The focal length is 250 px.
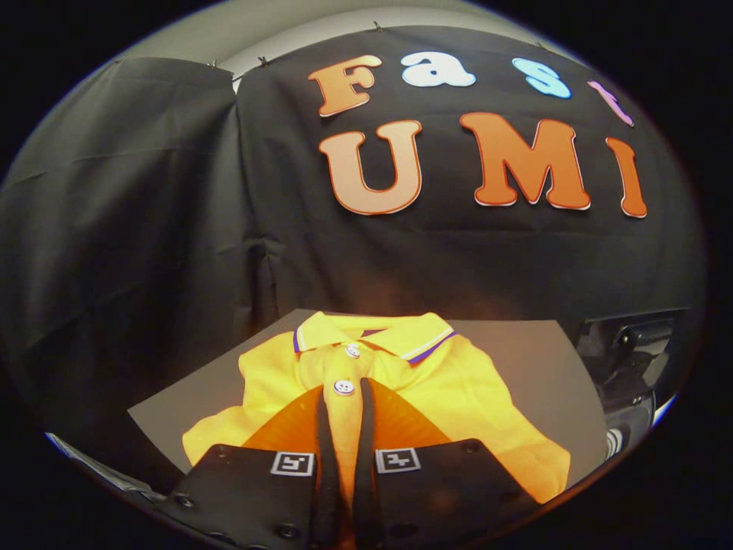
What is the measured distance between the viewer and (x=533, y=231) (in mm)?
580

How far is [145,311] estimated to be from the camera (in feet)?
1.484

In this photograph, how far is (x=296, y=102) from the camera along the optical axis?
663mm

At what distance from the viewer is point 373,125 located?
631 millimetres

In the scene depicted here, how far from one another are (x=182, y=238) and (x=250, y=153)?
1.375ft

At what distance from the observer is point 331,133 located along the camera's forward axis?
67.8 cm

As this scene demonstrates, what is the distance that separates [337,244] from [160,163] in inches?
25.85

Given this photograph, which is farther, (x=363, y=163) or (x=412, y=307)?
(x=412, y=307)

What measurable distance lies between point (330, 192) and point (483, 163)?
19.31 inches

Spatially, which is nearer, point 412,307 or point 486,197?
point 486,197

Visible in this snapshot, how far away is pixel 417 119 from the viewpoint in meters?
0.583

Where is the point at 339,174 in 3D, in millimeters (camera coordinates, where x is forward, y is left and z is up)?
(725, 81, 370)

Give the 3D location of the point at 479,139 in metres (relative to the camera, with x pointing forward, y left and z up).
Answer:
(0.545, -0.334, 0.444)

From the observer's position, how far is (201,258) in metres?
0.617

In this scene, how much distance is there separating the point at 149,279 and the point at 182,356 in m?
0.288

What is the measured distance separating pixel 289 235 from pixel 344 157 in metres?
0.354

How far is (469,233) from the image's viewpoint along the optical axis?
25.82 inches

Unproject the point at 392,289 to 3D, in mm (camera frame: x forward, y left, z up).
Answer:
(800, -84, -52)

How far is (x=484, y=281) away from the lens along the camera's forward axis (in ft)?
2.244

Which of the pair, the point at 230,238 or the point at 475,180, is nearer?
the point at 475,180

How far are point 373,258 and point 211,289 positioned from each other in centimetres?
52.9

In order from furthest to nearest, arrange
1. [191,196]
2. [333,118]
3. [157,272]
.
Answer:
[333,118] → [191,196] → [157,272]

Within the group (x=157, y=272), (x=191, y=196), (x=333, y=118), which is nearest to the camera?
(x=157, y=272)
